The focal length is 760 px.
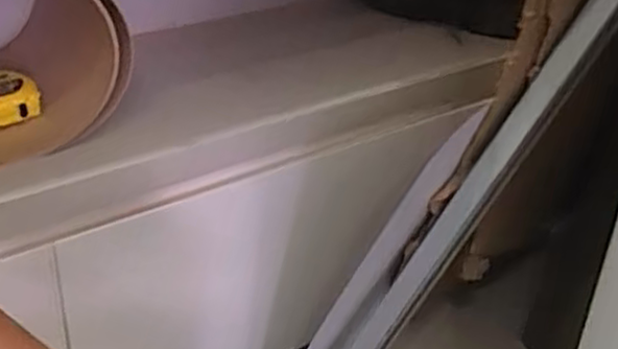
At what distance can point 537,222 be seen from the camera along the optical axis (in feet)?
3.501

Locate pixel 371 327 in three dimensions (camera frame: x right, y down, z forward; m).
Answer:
(0.074, 0.182, 0.899)

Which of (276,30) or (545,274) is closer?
(276,30)

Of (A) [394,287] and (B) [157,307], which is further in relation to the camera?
(A) [394,287]

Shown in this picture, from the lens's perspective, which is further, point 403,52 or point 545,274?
point 545,274

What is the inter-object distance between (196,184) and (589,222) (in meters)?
0.635

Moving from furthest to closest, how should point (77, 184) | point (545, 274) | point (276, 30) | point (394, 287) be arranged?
point (545, 274)
point (276, 30)
point (394, 287)
point (77, 184)

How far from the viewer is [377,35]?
1.046m

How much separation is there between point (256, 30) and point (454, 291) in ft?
1.627

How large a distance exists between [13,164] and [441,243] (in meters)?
0.460

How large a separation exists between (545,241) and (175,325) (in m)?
0.625

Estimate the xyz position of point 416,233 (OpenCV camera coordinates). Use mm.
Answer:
(123, 68, 874)

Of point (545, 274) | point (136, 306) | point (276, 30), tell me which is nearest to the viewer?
point (136, 306)

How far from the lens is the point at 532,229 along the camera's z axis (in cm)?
106.3

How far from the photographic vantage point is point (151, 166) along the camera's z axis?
73.0cm

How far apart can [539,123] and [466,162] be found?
0.086 metres

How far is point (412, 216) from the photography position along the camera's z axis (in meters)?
0.863

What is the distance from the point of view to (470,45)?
1.031 metres

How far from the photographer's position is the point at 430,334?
1.129m

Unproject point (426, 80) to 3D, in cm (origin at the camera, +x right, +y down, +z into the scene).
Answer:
(14.4, -11.5, 93.4)

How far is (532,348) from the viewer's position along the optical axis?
110.2 cm

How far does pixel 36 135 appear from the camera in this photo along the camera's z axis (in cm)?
73.8

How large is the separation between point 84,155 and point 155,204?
8.3 cm
